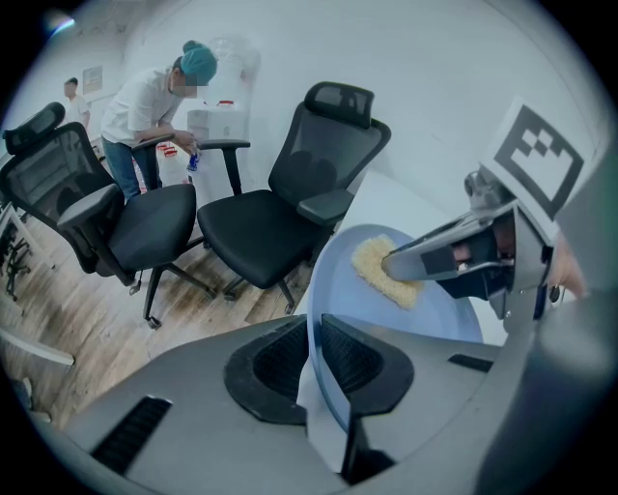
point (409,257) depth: 11.3 cm.
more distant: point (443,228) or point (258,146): Point (258,146).
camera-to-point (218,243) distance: 49.8 cm.
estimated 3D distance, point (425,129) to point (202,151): 129.2 cm.
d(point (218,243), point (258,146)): 79.0 cm.
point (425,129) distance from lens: 49.5 cm.
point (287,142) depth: 68.8 cm.
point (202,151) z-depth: 71.5 cm.
